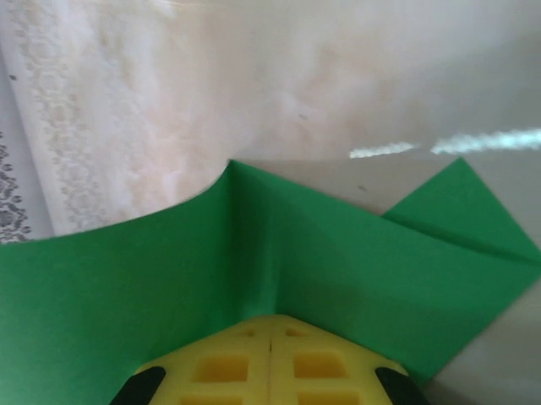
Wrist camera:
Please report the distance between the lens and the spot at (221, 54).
Roughly 9.0cm.

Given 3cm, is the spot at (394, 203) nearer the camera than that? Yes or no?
No.

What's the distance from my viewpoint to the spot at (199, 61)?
Roughly 9.9cm.

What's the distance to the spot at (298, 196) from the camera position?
Roughly 7.6cm.

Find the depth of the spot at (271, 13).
Roughly 7.3cm.

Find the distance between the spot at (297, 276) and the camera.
Roughly 8.0cm.

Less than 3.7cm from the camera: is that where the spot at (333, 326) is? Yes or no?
No.

